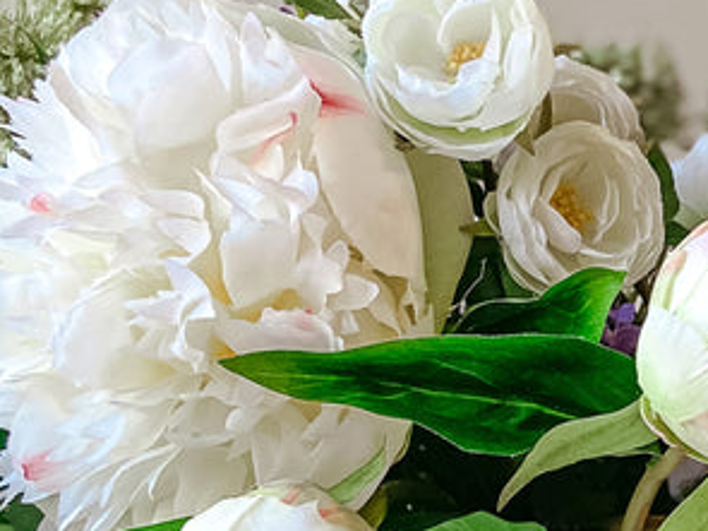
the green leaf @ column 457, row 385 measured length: 8.5 centimetres
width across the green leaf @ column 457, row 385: 2.2 centimetres
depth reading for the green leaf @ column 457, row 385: 52.6 centimetres
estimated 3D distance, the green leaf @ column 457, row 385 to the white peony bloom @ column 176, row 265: 6.3 centimetres
